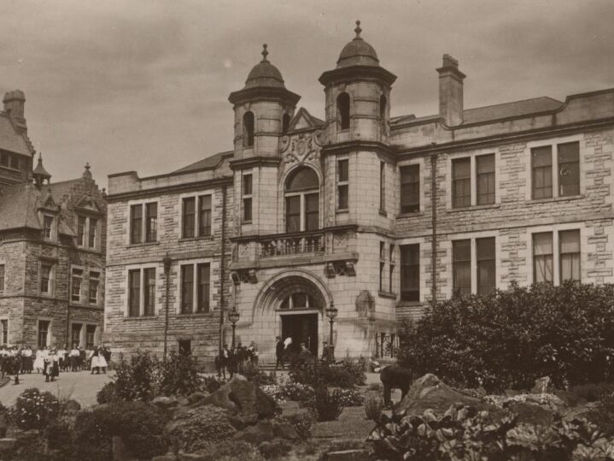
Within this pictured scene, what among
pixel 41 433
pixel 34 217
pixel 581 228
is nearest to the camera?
pixel 41 433

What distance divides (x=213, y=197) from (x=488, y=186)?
13554mm

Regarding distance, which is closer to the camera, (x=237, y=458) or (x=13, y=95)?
(x=237, y=458)

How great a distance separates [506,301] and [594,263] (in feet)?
34.9

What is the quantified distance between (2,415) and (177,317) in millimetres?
22801

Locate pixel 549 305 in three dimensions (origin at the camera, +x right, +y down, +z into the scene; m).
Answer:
(6.31, 1.96, 24.98)

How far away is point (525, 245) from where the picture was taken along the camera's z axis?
120 ft

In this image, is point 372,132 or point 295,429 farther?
point 372,132

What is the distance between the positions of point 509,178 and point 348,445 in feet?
72.0

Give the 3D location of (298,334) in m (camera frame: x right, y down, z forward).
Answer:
(-0.36, 4.35, 39.69)

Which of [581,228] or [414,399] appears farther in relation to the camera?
[581,228]

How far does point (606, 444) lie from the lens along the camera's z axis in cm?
1400

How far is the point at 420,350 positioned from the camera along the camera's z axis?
84.1 feet

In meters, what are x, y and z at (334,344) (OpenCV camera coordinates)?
(1.07, 4.46, 37.42)

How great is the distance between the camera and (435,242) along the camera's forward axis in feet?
126

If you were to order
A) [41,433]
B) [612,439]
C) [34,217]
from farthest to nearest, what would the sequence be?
1. [34,217]
2. [41,433]
3. [612,439]

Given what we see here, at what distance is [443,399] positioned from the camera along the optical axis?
17.3 metres

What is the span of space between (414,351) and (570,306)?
4210 millimetres

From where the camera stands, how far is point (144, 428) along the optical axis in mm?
18709

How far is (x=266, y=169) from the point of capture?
4122cm

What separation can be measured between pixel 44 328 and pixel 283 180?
2592 centimetres

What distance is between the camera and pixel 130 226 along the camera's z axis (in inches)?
1885

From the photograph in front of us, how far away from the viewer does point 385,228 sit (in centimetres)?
3893
